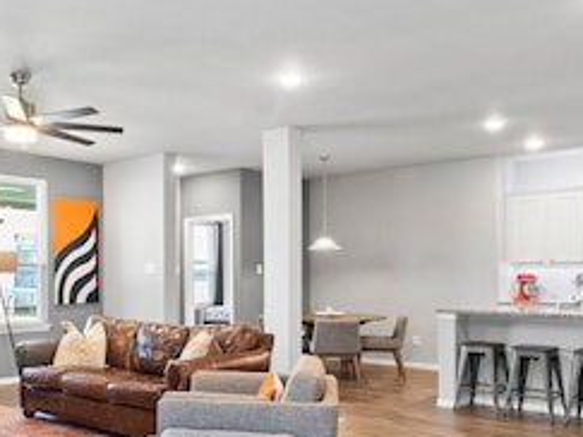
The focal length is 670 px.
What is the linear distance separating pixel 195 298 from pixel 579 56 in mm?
6364

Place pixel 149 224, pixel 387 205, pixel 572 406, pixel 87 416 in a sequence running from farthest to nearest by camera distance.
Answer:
pixel 387 205 > pixel 149 224 > pixel 572 406 > pixel 87 416

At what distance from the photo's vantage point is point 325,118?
21.6ft

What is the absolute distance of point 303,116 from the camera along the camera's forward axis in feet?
21.3

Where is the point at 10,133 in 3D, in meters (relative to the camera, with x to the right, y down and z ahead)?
(-2.04, -0.60, 4.71)

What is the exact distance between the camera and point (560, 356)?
6106 millimetres

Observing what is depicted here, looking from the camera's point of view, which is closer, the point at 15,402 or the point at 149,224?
the point at 15,402

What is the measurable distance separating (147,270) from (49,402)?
294 centimetres

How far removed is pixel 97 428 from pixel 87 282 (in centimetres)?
363

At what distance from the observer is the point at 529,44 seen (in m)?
4.67

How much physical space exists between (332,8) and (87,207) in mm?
5433

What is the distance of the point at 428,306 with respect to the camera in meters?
9.39

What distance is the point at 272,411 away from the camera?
10.6 ft

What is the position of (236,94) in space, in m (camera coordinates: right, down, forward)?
(-0.49, -1.01, 5.66)

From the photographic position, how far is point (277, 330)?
21.3 ft

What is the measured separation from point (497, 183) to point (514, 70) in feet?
12.5

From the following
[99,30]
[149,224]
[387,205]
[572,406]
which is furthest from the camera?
[387,205]

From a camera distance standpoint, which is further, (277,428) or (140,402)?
(140,402)

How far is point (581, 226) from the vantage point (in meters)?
8.36

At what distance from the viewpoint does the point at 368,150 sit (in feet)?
27.1

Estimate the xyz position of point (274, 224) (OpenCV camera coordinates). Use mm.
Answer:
(-199, 77, 6592)

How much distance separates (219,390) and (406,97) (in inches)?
124

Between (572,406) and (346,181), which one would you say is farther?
(346,181)
